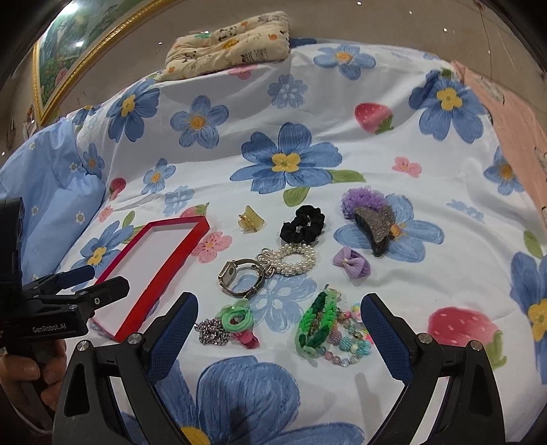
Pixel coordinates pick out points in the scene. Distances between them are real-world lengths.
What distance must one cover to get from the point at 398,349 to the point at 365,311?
0.039 meters

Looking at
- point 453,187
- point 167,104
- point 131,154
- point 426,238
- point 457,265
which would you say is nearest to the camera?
point 457,265

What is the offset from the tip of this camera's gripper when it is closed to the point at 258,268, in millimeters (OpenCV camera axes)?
(-29, 12, 169)

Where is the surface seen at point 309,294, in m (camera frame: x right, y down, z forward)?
(0.038, 0.072, 0.246)

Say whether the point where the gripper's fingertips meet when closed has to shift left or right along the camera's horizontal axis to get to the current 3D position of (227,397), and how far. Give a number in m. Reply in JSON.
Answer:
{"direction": "left", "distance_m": 0.046}

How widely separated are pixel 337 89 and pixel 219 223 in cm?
47.8

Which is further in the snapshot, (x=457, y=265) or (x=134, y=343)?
(x=457, y=265)

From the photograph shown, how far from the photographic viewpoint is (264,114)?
52.6 centimetres

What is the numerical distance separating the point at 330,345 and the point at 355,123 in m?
0.539

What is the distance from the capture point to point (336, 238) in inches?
12.10

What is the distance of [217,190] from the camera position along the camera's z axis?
1.610 ft

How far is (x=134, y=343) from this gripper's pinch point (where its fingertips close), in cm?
9.0

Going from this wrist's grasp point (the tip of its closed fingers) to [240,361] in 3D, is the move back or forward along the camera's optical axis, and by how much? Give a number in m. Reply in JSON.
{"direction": "forward", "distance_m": 0.048}

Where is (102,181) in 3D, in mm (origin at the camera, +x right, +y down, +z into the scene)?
(-747, -227, 639)

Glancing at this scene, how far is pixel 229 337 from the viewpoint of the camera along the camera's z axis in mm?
219

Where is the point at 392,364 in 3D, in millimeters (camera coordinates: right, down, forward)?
(51, 57, 70)

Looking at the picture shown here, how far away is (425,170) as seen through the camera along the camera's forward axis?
1.341 feet

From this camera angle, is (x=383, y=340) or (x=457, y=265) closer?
(x=383, y=340)

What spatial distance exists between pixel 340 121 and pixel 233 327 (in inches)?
21.90

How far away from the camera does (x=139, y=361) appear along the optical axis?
5.5 centimetres

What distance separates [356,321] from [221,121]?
591 millimetres

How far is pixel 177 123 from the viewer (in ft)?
1.714

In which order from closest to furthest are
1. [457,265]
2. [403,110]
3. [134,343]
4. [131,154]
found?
[134,343], [457,265], [403,110], [131,154]

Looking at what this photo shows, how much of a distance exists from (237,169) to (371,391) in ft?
1.836

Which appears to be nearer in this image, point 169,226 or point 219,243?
point 219,243

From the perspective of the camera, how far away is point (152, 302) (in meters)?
0.272

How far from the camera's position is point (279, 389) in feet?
0.476
